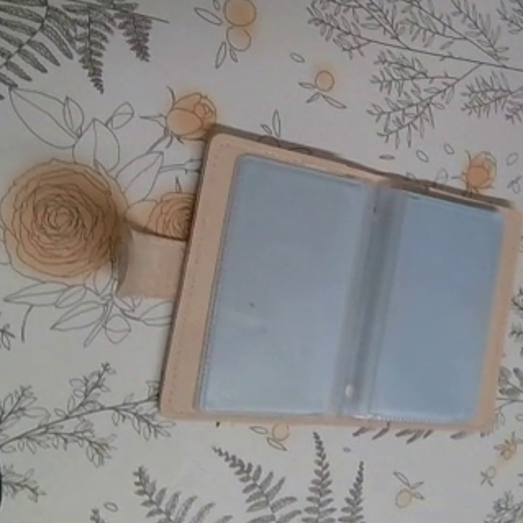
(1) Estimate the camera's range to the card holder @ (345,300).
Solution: roughly 255 millimeters
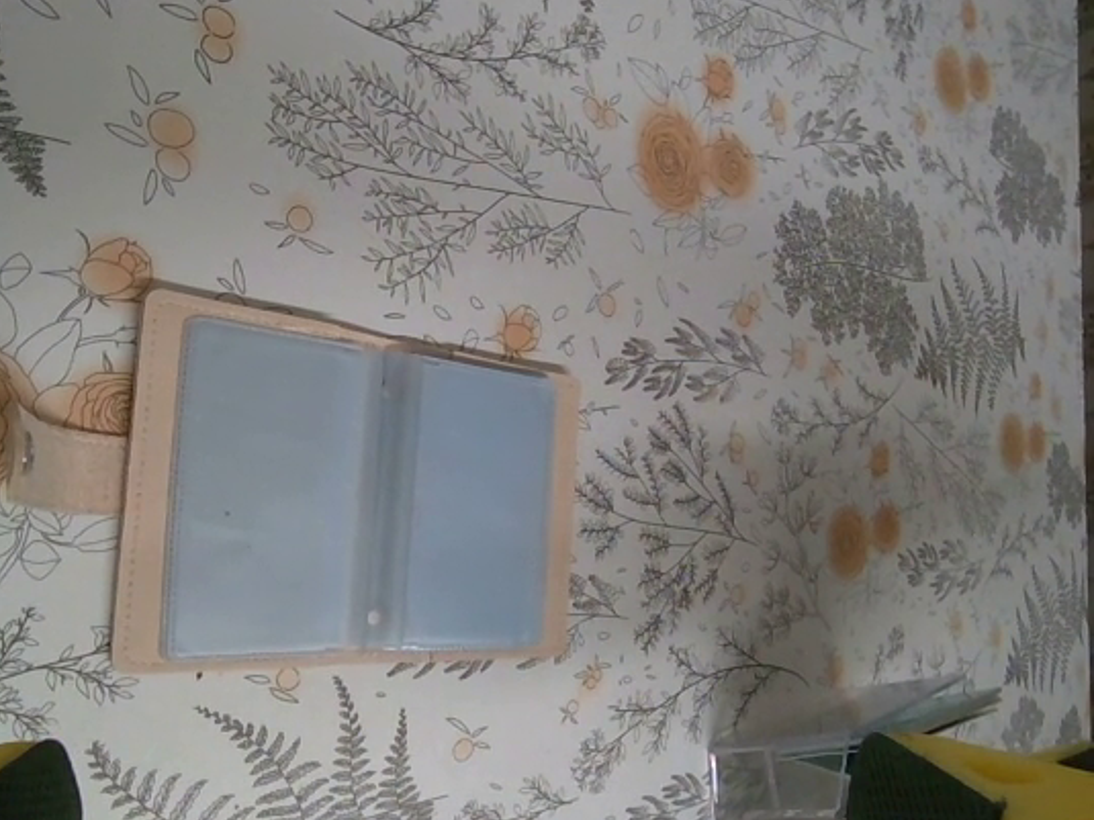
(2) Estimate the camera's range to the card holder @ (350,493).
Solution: roughly 244 millimeters
